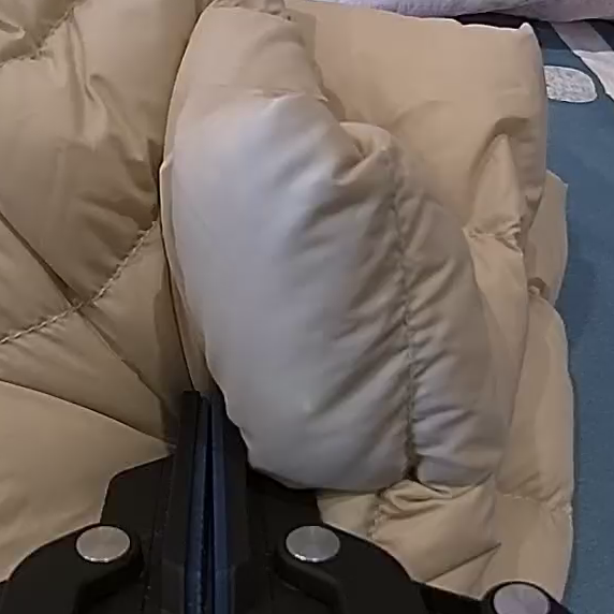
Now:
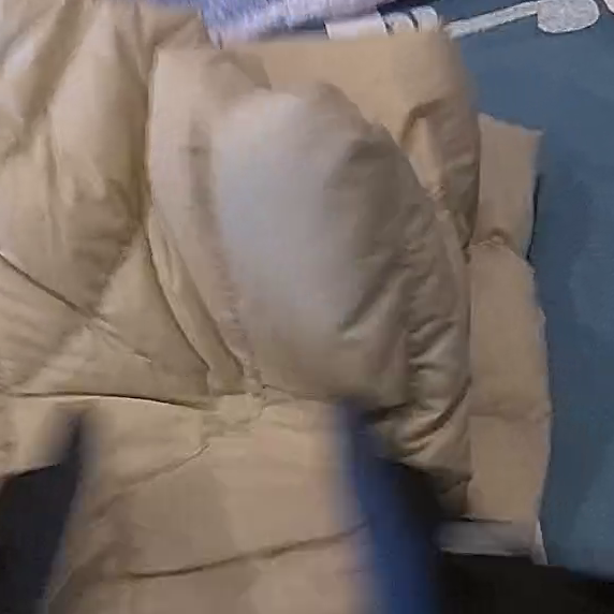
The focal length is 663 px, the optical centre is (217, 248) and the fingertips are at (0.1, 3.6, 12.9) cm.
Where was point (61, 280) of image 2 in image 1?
[52, 241]
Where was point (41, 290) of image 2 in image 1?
[19, 242]
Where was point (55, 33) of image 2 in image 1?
out of view
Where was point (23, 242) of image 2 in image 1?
[13, 171]
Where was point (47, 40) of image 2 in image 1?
out of view
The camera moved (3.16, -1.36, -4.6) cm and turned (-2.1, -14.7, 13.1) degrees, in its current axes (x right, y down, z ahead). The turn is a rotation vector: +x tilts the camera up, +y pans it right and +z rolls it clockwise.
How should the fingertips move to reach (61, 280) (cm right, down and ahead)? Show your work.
Same point in image 1: (52, 241)
Lens distortion: small
Without the rotation = (52, 241) rotated by (2.1, 14.7, -13.1) degrees = (224, 235)
Disparity in x = 224 − 61 = 163 px
Pixels from centre = 224 − 217 = 7 px
Depth = (focal length × move right − pixels from centre × move ahead) / disparity = (663 × 3.16 − 7 × (-4.6)) / 163 = (2095.08 − (-32.2)) / 163 = 2127.28 / 163 = 13.1 cm
Right of the camera = (x − centre x) × depth / focal length = (61 − 217) × 13.1 / 663 = -3.1 cm
Down from the camera = (y − centre y) × depth / focal length = (280 − 248) × 13.1 / 663 = 0.6 cm
Offset = (right, down, depth) − fingertips = (-3.1, 0.6, 13.1) − (0.1, 3.6, 12.9) = (-3.2, -3.0, 0.2) cm
Between the fingers? no
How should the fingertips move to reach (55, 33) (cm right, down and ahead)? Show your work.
Same point in image 1: out of view, so can't triangulate
Depth ≈ 16.0 cm
Right of the camera ≈ -4.2 cm
Down from the camera ≈ -5.5 cm
Offset = (right, down, depth) − fingertips = (-4.2, -5.5, 16.0) − (0.1, 3.6, 12.9) = (-4.3, -9.1, 3.1) cm
Between the fingers? no
